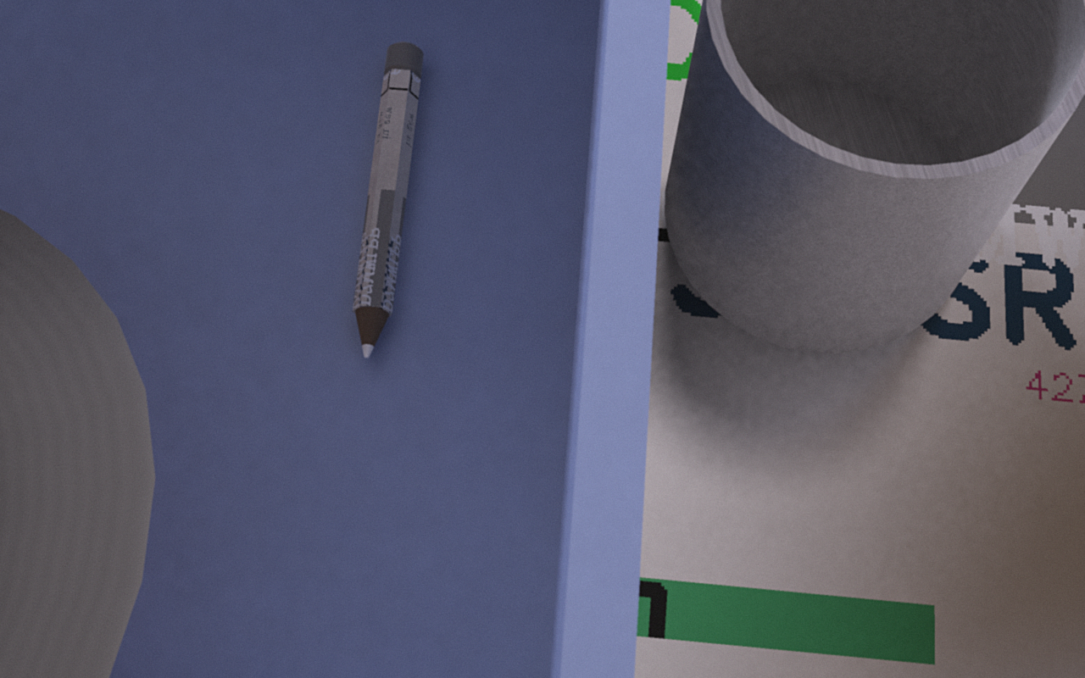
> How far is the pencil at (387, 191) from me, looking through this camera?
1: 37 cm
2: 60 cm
1
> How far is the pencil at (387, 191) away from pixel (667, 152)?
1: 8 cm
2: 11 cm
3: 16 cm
1
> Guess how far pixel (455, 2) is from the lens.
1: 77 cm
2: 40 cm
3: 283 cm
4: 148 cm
2
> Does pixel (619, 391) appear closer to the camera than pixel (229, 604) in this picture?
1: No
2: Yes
2
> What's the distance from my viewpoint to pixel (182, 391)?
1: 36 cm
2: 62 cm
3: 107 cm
1
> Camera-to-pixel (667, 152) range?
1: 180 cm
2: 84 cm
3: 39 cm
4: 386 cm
3
